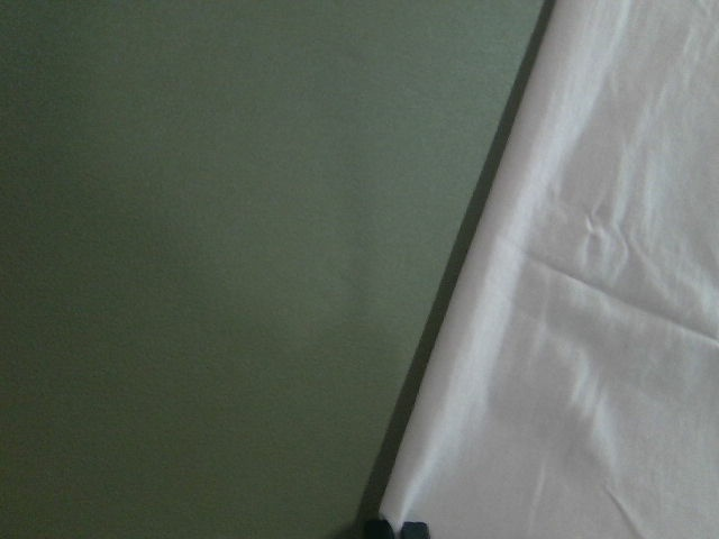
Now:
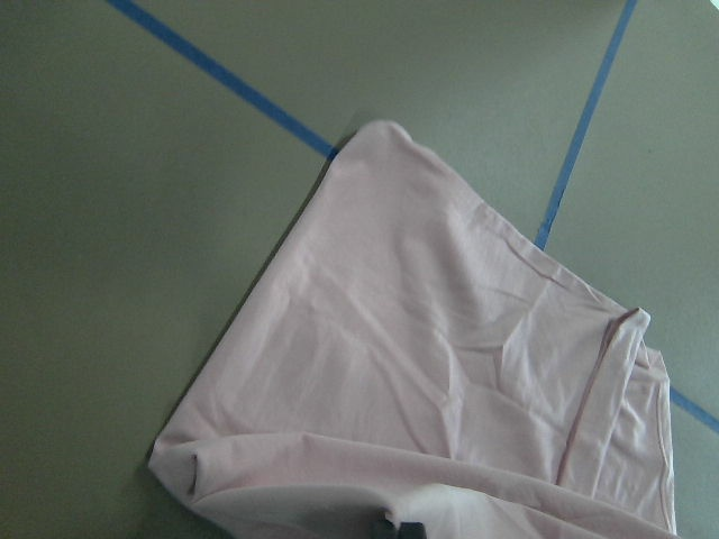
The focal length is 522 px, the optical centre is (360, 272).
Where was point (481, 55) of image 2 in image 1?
out of view
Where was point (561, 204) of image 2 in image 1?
out of view
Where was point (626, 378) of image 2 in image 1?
out of view
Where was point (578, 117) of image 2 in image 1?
out of view
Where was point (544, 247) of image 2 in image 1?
out of view
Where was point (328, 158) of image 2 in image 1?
out of view
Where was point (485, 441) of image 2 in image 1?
out of view
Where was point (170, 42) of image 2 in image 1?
out of view
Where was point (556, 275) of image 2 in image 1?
out of view
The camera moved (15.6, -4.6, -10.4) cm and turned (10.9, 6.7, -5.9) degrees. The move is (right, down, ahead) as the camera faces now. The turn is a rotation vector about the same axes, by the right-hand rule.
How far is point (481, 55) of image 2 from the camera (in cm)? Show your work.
Same point in image 1: out of view, so can't triangulate
Depth by eye ≈ 41.1 cm
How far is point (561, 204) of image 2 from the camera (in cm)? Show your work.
Same point in image 1: out of view, so can't triangulate
Depth by eye ≈ 41.7 cm
